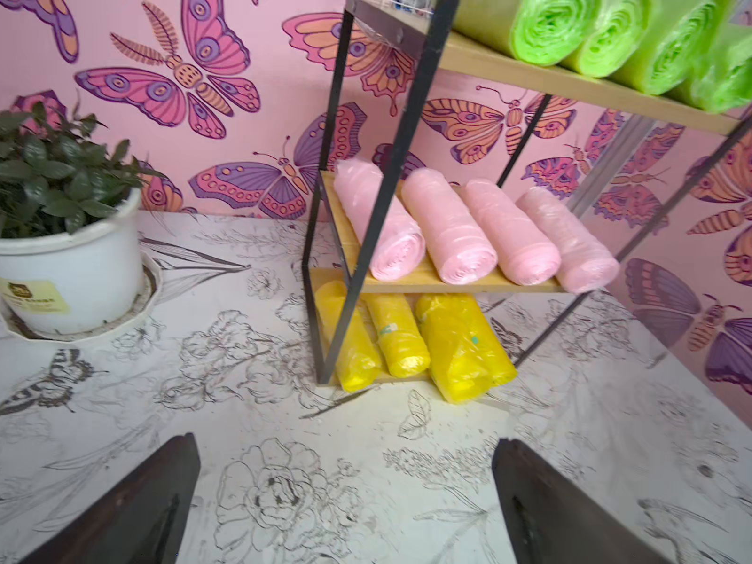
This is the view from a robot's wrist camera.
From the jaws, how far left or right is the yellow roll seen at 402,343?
Right: 68 mm.
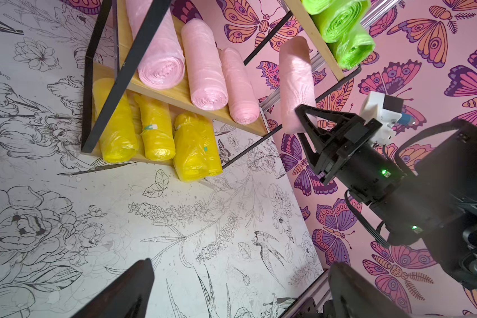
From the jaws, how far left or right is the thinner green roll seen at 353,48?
Right: 171 mm.
